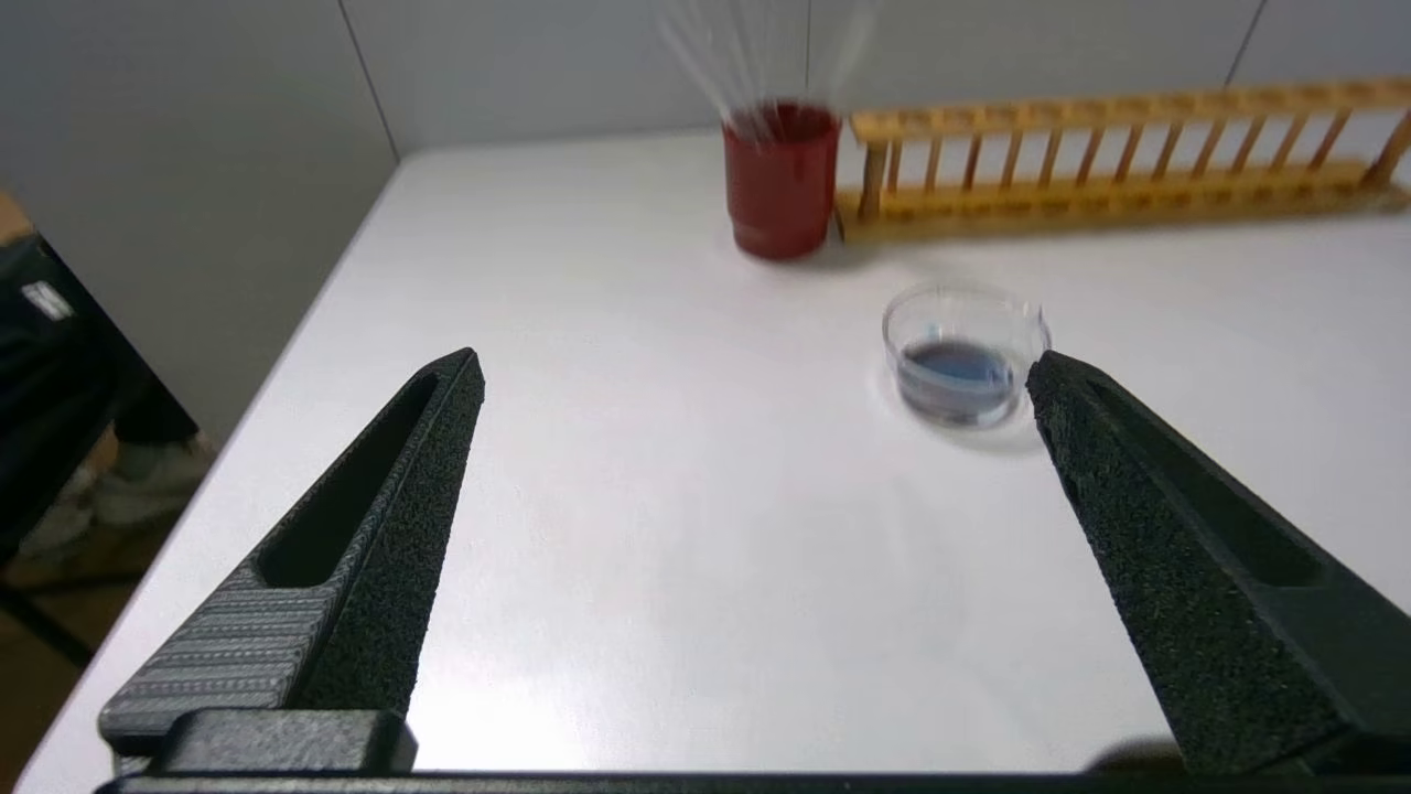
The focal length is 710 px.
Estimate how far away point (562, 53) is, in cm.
64.2
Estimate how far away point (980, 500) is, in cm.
35.2
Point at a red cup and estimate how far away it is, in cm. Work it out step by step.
Location: (781, 167)
Edges: (781, 103), (781, 259)
Span in pixels = 259 - 103 = 156 px
Physical span ≈ 11.1 cm
Distance from the camera = focal length × physical span / span in pixels = 710 × 11.1 / 156 = 50.5 cm
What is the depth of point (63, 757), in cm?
28.7
